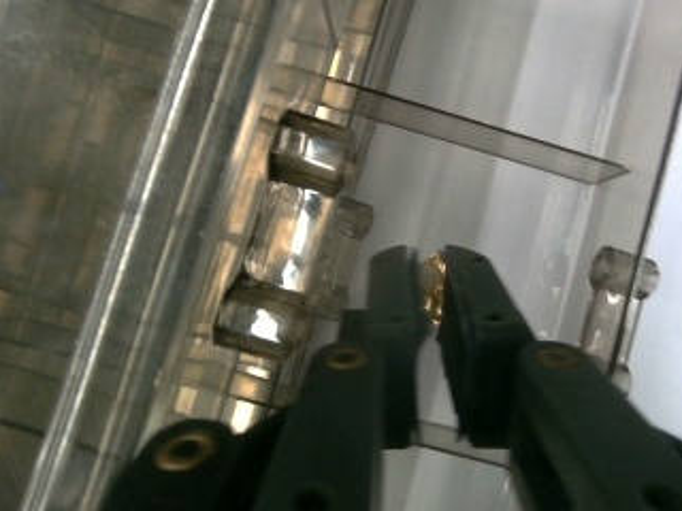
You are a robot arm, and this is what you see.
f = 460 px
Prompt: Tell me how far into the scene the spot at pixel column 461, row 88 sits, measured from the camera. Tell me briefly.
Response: I'd say 14.9cm.

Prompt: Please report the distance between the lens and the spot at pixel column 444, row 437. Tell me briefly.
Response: I'd estimate 14.6cm.

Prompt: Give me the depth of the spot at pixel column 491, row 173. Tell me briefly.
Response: Maybe 14.8cm.

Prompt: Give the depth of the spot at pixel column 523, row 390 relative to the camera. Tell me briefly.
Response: I'd say 6.5cm.

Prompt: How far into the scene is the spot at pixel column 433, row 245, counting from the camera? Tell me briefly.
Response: Maybe 14.8cm.

